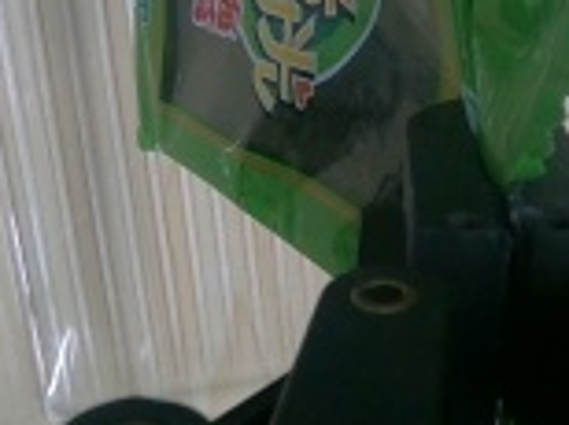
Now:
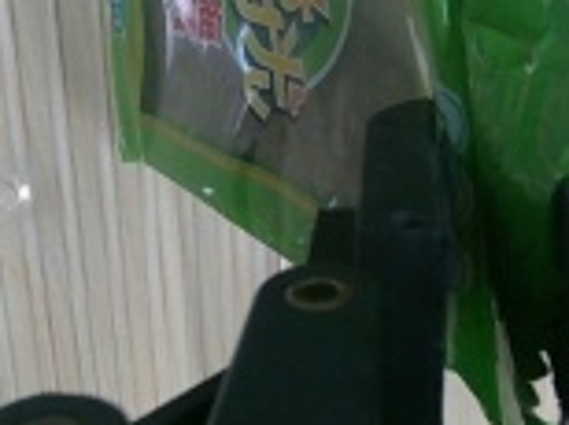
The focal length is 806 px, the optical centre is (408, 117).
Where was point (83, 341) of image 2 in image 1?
hidden
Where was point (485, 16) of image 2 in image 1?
moved
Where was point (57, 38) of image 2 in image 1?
out of view
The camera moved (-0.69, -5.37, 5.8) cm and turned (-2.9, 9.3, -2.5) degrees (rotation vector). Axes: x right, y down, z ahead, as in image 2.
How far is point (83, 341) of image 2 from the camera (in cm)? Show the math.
Match in image 1: hidden, so can't triangulate
Depth by eye ≈ 22.7 cm
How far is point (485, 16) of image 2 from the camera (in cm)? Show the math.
Match in image 1: it moved, so can't triangulate
Depth by eye ≈ 8.8 cm
